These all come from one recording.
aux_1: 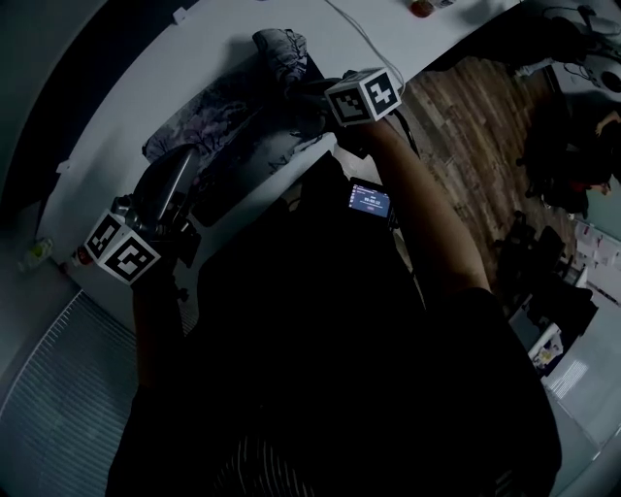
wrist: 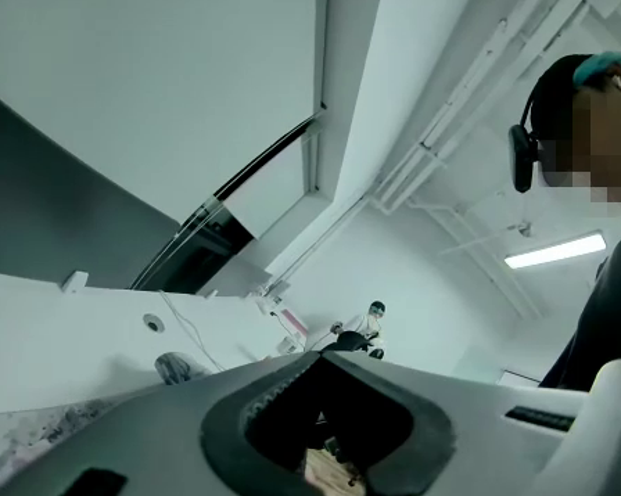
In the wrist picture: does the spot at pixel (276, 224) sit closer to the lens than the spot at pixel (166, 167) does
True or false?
false
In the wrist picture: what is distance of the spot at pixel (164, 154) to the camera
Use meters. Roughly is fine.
0.5
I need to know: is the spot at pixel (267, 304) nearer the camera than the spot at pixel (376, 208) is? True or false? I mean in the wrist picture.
true
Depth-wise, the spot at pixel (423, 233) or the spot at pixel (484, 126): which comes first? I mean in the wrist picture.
spot at pixel (484, 126)
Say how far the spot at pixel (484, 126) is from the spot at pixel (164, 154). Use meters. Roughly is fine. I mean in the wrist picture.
2.7
